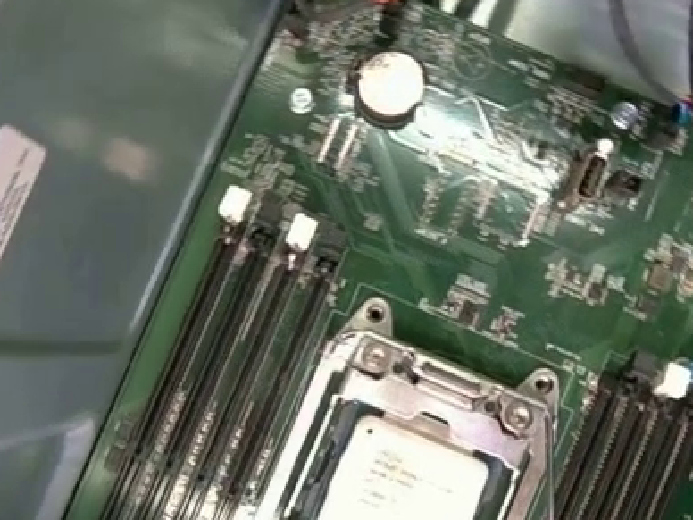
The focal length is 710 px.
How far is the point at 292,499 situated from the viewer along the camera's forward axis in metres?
0.20

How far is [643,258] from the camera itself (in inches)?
8.73

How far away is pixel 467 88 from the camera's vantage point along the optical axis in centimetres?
22.6

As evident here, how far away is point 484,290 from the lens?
219 millimetres

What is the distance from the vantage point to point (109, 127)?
13.9cm

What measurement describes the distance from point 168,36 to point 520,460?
0.15 meters

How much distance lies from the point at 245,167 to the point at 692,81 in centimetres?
12.9

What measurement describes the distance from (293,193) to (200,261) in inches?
1.39

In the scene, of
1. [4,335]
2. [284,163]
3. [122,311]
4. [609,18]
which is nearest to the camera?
[4,335]

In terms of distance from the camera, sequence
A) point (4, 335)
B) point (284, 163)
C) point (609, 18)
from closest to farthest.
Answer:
point (4, 335) < point (284, 163) < point (609, 18)

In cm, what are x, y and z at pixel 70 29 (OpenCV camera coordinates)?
(-4.3, -3.5, 11.0)

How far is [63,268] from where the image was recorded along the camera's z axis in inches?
5.59

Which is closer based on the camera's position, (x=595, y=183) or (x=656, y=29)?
(x=595, y=183)

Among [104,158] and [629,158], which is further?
[629,158]

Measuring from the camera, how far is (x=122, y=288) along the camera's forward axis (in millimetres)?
186

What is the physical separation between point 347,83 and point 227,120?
3.9 cm

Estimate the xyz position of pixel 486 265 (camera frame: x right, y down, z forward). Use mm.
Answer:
(43, 2, 220)

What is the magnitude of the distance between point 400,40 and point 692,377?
0.444 ft

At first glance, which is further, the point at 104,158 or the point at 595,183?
the point at 595,183

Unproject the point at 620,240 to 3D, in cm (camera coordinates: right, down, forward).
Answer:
(8.5, -0.6, 22.2)

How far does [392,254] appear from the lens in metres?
0.22

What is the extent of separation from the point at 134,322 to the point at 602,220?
0.15m

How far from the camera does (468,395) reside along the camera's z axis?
8.19 inches
